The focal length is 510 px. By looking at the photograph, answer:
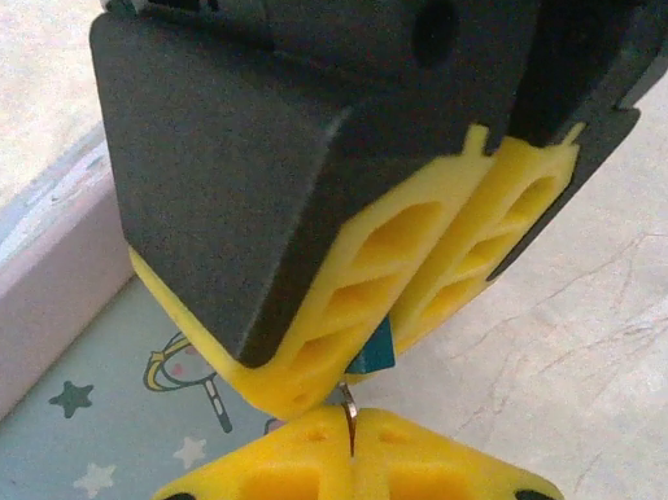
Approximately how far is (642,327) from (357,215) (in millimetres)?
193

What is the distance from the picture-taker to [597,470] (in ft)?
0.569

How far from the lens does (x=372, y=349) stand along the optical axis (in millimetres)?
82

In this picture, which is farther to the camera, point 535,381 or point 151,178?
point 535,381

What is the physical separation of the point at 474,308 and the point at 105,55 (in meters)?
0.174

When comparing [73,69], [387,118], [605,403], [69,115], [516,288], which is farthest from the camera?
[73,69]

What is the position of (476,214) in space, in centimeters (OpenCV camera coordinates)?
(2.0, -0.5, 7.1)

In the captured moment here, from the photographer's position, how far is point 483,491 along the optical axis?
6.3 centimetres

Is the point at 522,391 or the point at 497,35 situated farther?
the point at 522,391

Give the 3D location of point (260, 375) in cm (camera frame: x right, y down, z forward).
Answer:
(-1.0, 1.7, 6.8)

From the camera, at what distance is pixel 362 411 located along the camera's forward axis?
0.291 feet

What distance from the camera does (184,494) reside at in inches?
2.53

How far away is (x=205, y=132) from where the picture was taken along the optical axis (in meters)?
0.057

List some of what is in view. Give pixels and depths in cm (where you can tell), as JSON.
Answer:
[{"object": "tin box", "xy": [73, 454]}, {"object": "mostly hidden padlock", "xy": [372, 351], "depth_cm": 8.2}, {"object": "key", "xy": [350, 402]}]

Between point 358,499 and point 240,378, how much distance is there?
2.1cm

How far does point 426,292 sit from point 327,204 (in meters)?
0.036

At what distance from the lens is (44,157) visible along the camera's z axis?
293mm

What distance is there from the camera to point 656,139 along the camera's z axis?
246 millimetres
